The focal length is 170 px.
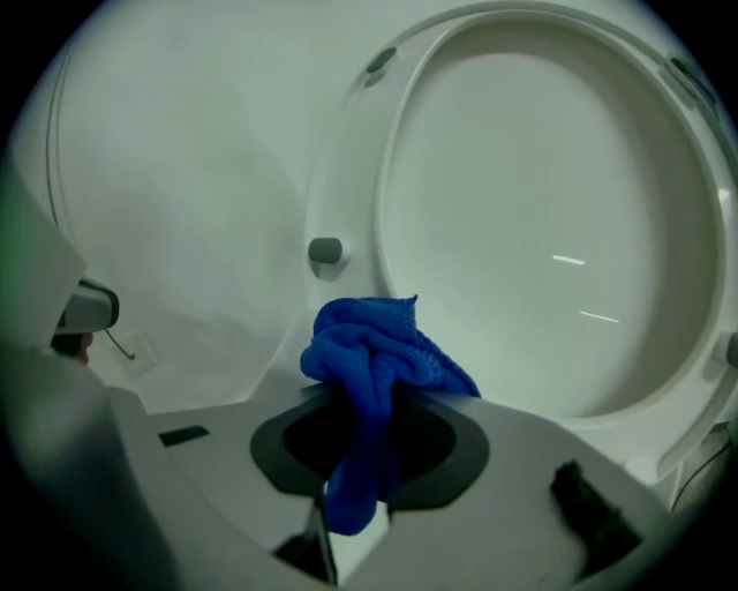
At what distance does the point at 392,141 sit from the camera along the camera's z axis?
104 mm

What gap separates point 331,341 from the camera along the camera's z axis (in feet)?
0.329

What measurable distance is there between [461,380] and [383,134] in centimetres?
17.7

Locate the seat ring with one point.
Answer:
(346, 207)

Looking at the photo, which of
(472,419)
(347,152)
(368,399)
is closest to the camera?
(472,419)

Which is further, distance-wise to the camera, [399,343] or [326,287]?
[326,287]

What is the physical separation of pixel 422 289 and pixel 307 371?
91 mm

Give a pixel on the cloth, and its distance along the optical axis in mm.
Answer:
(369, 357), 98 mm

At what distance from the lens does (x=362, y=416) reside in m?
0.086

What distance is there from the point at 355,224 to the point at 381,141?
0.068 m

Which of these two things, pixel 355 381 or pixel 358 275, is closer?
pixel 355 381

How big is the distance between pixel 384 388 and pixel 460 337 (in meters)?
0.058

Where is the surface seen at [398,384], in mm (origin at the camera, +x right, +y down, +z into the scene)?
(15, 51, 91)

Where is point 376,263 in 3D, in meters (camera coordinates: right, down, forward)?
(0.004, -0.022, 0.126)

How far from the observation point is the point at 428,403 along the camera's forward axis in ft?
0.226

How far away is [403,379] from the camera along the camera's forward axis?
9.3 centimetres

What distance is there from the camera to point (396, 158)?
4.18 inches

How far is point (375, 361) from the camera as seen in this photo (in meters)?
0.096

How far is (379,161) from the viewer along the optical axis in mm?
111
